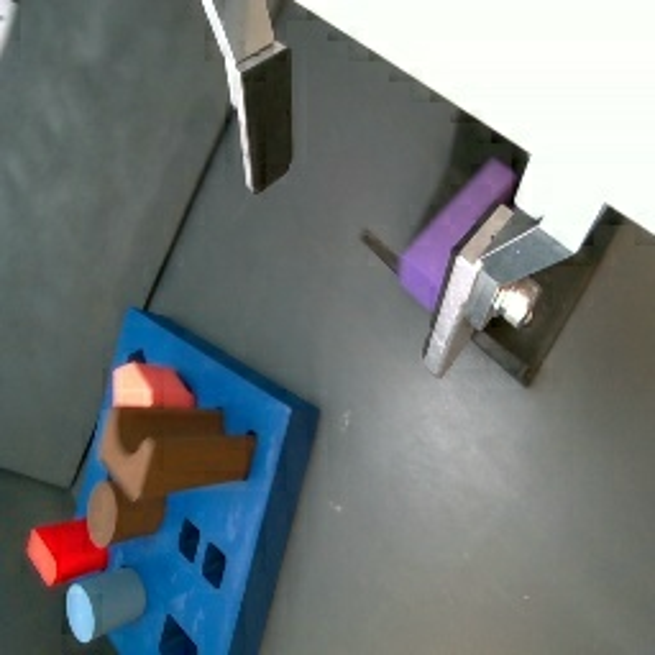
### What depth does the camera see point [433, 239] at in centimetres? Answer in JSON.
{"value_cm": 25.3}

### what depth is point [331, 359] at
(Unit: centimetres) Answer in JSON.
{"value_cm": 35.8}

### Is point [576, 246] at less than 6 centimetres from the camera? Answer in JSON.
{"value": false}

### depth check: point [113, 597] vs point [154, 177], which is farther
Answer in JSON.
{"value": "point [154, 177]"}

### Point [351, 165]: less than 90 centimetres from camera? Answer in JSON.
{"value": true}

